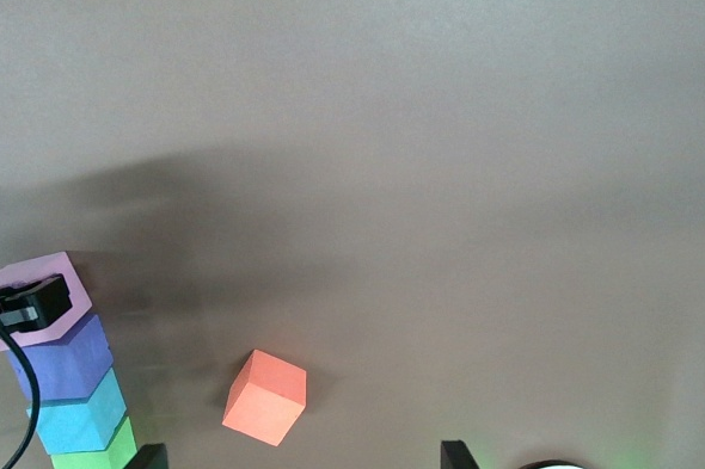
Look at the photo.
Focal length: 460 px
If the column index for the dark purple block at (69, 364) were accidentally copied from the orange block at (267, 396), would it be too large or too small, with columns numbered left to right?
too large
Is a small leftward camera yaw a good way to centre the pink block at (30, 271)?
yes
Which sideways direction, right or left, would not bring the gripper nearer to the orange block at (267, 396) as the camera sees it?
right
